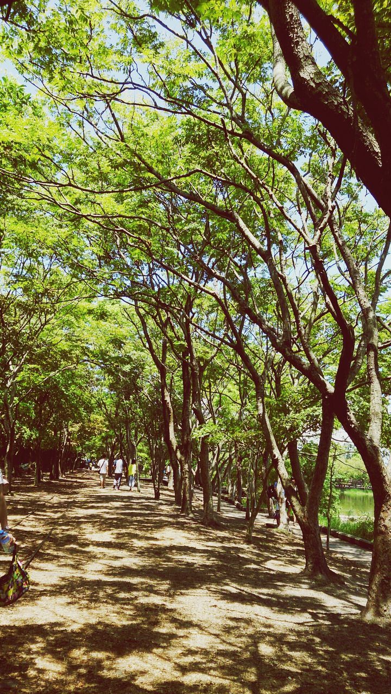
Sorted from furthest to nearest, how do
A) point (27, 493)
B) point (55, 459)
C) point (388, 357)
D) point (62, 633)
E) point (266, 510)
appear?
point (55, 459) → point (266, 510) → point (27, 493) → point (388, 357) → point (62, 633)

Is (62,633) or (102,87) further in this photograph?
(102,87)

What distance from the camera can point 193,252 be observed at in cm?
1166

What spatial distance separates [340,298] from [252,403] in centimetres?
413

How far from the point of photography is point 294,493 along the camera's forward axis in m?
9.63

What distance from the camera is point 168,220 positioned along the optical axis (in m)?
10.8

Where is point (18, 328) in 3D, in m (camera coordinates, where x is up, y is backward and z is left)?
(0.62, -15.95, 6.00)

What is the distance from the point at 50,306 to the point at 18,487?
13660 mm

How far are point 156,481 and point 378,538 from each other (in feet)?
61.2

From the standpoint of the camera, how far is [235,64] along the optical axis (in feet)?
22.4

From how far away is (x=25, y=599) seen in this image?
582cm

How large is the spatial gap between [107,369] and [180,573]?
14538 millimetres

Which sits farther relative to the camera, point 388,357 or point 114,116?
point 388,357

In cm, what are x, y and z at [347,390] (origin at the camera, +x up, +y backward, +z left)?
(-78, -854, -277)

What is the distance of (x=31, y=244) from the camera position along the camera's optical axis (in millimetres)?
12961

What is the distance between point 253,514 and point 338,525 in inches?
558

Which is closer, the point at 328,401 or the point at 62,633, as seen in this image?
the point at 62,633

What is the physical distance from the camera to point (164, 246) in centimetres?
1066

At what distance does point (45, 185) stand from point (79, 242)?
5379mm

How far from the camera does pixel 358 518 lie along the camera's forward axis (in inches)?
1116

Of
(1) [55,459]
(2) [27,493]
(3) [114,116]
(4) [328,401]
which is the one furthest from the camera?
(1) [55,459]

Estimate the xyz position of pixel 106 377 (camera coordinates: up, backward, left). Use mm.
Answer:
(-1828, -28484, 5417)

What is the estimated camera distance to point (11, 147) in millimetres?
8430
